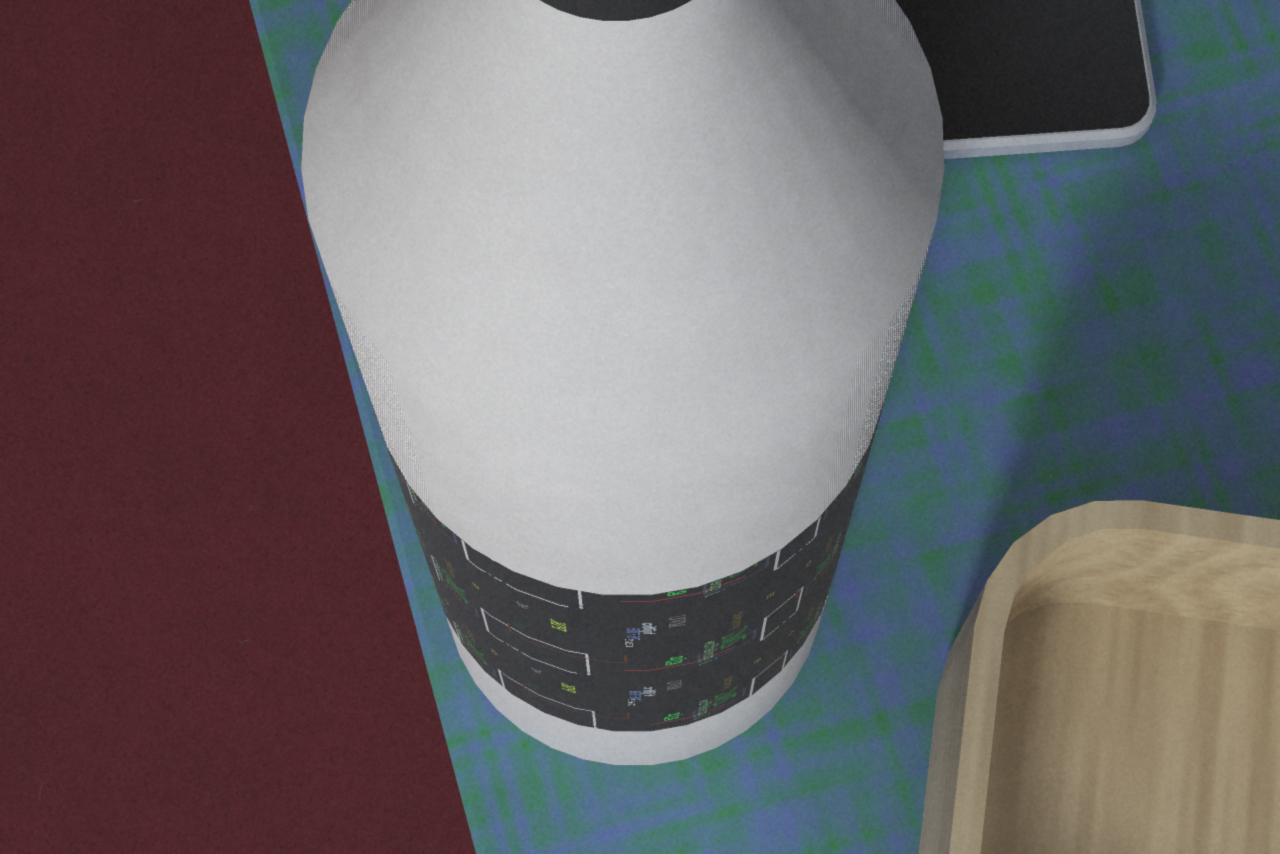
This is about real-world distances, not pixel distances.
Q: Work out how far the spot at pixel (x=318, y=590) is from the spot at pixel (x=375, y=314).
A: 115.9 cm.
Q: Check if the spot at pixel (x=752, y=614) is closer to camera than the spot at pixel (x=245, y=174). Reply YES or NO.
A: YES.
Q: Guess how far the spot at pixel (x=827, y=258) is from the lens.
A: 29.7 cm.
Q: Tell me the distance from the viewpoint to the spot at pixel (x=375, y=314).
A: 30.9 cm.
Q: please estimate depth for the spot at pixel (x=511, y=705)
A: 50.7 cm.
